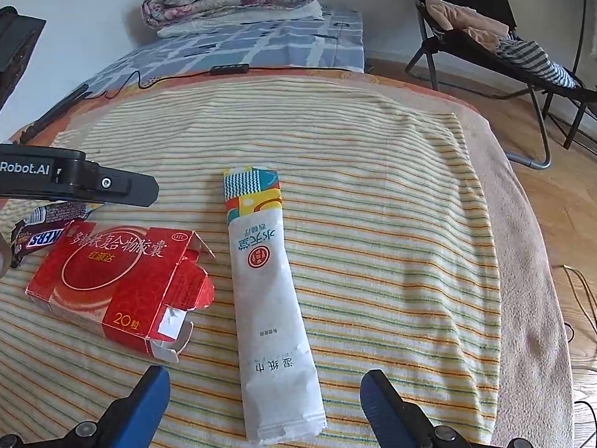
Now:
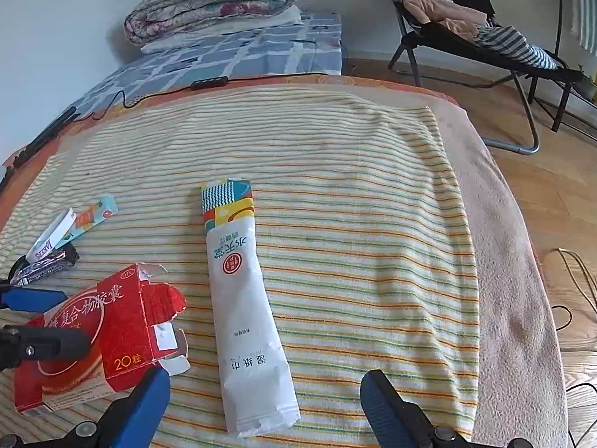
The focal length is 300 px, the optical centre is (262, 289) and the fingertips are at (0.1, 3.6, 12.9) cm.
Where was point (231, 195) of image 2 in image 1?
[256, 184]
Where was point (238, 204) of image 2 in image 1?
[264, 194]
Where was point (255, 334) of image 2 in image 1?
[283, 335]
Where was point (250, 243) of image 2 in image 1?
[279, 236]
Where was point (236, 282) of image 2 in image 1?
[263, 277]
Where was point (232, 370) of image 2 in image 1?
[255, 372]
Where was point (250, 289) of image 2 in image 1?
[278, 286]
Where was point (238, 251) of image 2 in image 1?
[266, 244]
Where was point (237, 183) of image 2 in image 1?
[263, 172]
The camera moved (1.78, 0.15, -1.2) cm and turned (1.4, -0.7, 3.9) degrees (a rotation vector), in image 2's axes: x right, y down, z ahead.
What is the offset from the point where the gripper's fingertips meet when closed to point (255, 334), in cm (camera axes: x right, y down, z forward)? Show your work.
In image 1: (283, 335)
Lens distortion: small
With the camera's turn undone = (283, 335) rotated by (-1.4, 0.7, -3.9) degrees = (290, 341)
Shift in x = 290 − 255 = 35 px
Pixels from centre = 290 − 262 = 28 px
Depth = (focal length × move right − pixels from centre × move ahead) ÷ shift = (300 × 1.78 − 28 × (-1.2)) ÷ 35 = (534 − (-33.6)) ÷ 35 = 567.6 ÷ 35 = 16.2 cm
Right of the camera = (x − centre x) × depth ÷ focal length = (255 − 262) × 16.2 ÷ 300 = -0.4 cm
Down from the camera = (y − centre y) × depth ÷ focal length = (334 − 289) × 16.2 ÷ 300 = 2.4 cm
Offset = (right, down, depth) − fingertips = (-0.4, 2.4, 16.2) − (0.1, 3.6, 12.9) = (-0.5, -1.2, 3.3) cm
If I closed now, would that point be between the fingertips? no
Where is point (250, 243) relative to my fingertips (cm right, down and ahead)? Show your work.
In image 1: (279, 236)
Lens distortion: small
With the camera's turn undone = (279, 236) rotated by (-1.4, 0.7, -3.9) degrees = (279, 242)
Shift in x = 279 − 250 = 29 px
Pixels from centre = 279 − 262 = 17 px
Depth = (focal length × move right − pixels from centre × move ahead) ÷ shift = (300 × 1.78 − 17 × (-1.2)) ÷ 29 = (534 − (-20.4)) ÷ 29 = 554.4 ÷ 29 = 19.1 cm
Right of the camera = (x − centre x) × depth ÷ focal length = (250 − 262) × 19.1 ÷ 300 = -0.8 cm
Down from the camera = (y − centre y) × depth ÷ focal length = (243 − 289) × 19.1 ÷ 300 = -2.9 cm
Offset = (right, down, depth) − fingertips = (-0.8, -2.9, 19.1) − (0.1, 3.6, 12.9) = (-0.9, -6.5, 6.2) cm
If I closed now, would that point be between the fingertips? no
